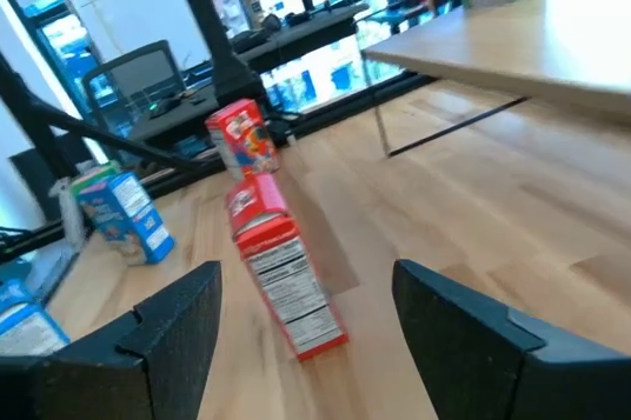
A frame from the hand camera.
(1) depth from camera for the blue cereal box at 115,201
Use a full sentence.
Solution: Relative to the camera, the blue cereal box at 115,201 sits at a depth of 0.47 meters.
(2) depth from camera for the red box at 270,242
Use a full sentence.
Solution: Relative to the camera, the red box at 270,242 sits at a depth of 0.24 meters.
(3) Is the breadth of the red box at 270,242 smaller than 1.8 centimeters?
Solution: No
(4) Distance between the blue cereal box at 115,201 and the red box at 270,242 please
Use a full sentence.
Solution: A string stretched from the blue cereal box at 115,201 to the red box at 270,242 would measure 0.31 meters.
